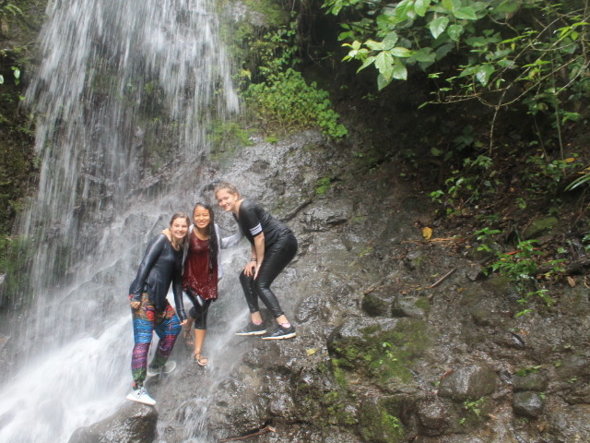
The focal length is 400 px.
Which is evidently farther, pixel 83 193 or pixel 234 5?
pixel 234 5

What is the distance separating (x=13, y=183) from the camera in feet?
19.3

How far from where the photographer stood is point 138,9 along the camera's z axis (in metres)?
7.58

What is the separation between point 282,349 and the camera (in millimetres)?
4068

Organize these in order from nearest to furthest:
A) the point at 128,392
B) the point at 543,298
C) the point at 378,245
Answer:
1. the point at 543,298
2. the point at 128,392
3. the point at 378,245

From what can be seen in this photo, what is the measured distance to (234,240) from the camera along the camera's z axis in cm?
414

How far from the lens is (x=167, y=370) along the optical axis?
4304 millimetres

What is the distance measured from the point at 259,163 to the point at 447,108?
119 inches

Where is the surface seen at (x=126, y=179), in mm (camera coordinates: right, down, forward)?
(-2877, -717, 6744)

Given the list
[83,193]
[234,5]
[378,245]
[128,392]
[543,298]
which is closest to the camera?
[543,298]

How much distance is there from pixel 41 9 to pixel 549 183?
26.6 ft

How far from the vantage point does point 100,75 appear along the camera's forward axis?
7027 mm

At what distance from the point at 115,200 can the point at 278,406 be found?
4.57 meters

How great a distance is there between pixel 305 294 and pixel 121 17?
6.35 metres

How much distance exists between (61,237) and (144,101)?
2837mm

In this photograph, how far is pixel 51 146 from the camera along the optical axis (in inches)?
249

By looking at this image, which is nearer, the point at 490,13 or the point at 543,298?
the point at 543,298

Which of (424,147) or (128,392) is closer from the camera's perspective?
(128,392)

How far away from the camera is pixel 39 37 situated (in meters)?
6.54

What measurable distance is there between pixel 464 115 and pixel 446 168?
30.4 inches

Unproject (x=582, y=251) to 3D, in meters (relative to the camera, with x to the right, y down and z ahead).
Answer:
(2.64, 0.28, 3.76)

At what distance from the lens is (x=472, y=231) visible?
187 inches

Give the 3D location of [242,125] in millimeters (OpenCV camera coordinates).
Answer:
(-962, -1758, 7333)
